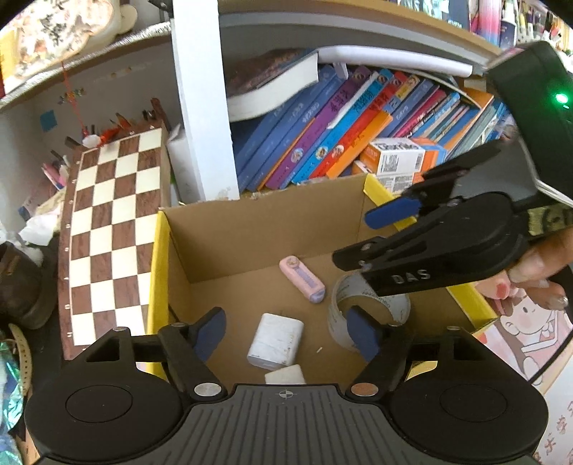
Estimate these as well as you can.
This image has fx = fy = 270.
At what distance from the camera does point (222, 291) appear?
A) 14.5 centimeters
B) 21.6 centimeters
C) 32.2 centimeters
C

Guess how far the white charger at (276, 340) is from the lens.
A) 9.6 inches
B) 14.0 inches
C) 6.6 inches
A

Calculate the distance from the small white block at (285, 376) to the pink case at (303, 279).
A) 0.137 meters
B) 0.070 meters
A

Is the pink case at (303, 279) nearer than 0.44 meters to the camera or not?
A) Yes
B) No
A

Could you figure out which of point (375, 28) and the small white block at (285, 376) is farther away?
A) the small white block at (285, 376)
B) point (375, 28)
B

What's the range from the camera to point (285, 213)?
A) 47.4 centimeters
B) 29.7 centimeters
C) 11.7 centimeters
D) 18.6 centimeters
B

